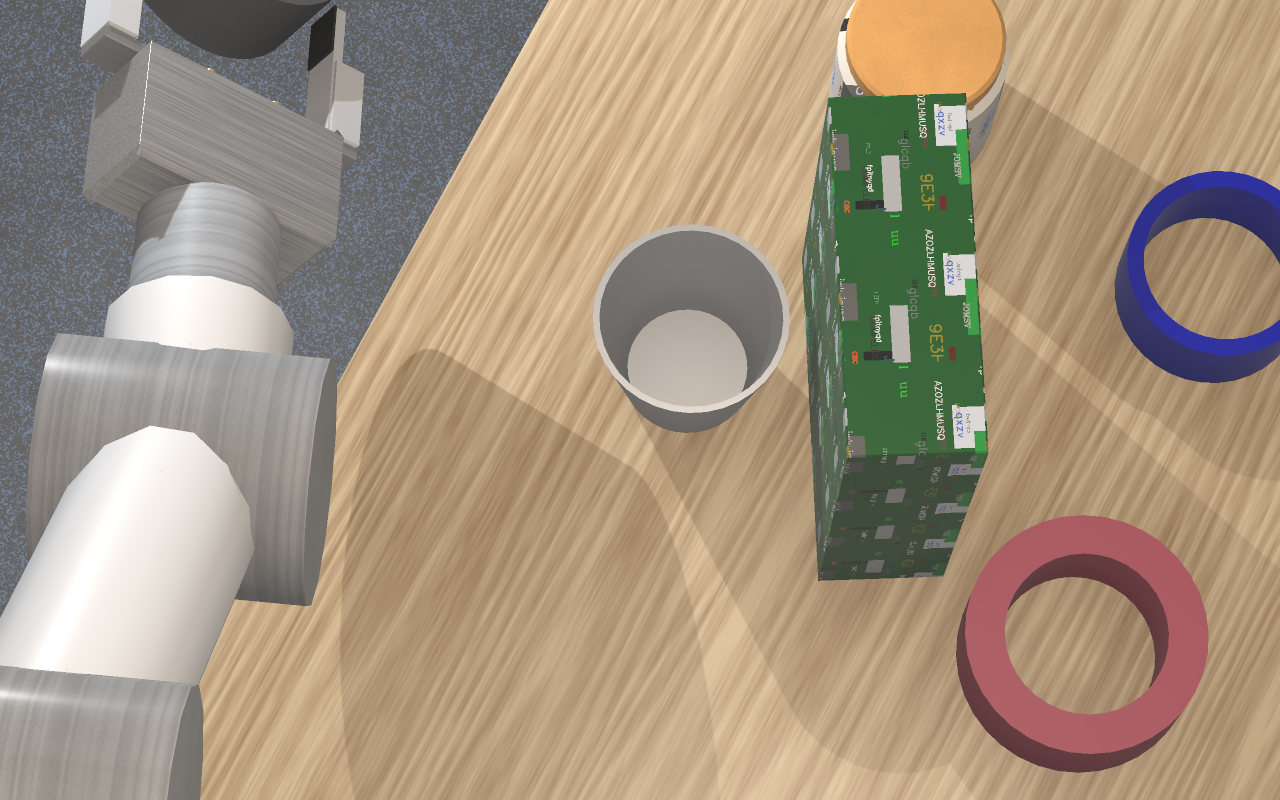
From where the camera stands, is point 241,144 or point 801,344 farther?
point 801,344

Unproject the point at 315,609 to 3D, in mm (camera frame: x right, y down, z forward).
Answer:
(-154, 99, 1908)

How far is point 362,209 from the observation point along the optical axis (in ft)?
9.332

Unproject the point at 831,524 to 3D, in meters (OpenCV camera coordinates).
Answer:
(0.086, 0.056, 1.806)

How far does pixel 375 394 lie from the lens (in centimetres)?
193.7

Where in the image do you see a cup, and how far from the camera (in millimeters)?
(690, 324), 1944 millimeters

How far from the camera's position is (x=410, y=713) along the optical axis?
1.895 metres

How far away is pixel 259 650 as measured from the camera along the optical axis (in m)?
1.903

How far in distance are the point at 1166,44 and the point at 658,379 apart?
0.306 m

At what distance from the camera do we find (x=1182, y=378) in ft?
6.376

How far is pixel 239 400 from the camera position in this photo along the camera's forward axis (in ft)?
5.243

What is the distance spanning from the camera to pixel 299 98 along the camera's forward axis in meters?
2.866

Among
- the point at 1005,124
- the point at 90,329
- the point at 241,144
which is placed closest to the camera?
the point at 241,144

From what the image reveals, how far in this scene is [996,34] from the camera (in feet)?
6.156

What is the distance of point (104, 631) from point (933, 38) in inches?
22.99

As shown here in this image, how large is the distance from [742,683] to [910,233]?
11.11 inches

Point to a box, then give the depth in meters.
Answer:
(893, 336), 1.707 meters

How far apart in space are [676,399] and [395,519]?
14.7 cm

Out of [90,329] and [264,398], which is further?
[90,329]
